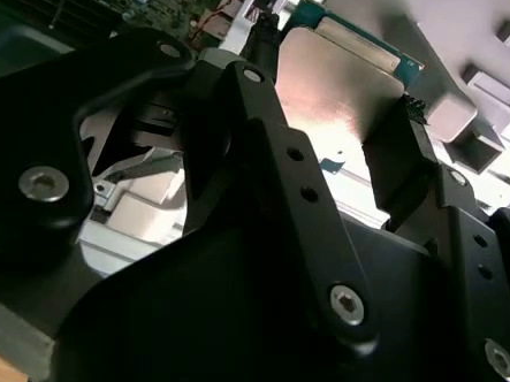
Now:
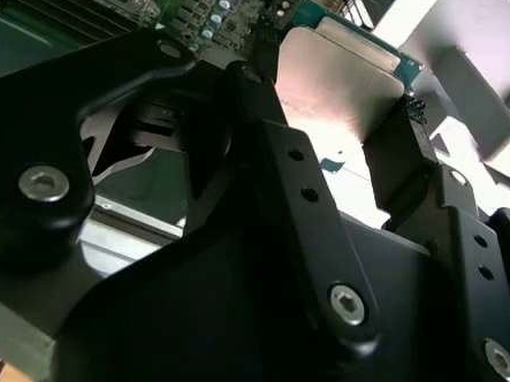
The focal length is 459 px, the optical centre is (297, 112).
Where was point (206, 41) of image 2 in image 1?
[142, 7]
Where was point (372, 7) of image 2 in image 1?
out of view
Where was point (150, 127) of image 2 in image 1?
on the gripper
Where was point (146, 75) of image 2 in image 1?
on the gripper
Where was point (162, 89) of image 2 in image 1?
on the gripper
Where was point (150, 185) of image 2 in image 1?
hidden
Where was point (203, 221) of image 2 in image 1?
on the gripper
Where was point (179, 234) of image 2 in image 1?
hidden
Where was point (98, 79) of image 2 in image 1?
on the gripper
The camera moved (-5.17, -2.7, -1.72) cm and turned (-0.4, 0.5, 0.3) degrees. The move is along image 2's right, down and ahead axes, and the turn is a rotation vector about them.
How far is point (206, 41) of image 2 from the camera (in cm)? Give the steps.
In image 1: (142, 7)
Lens distortion: small
Without the rotation = (142, 7) rotated by (0.4, -0.5, -0.3) degrees = (137, 4)
Shift in x = 137 - 206 = -69 px
Pixels from centre = 137 - 297 = -160 px
Depth = (focal length × move right - pixels from centre × move ahead) / shift = (459 × (-5.17) - (-160) × (-1.72)) / (-69) = (-2373.03 - 275.2) / (-69) = -2648.23 / (-69) = 38.4 cm
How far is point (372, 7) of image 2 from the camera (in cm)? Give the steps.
In image 1: out of view, so can't triangulate
Estimated depth ≈ 26.7 cm
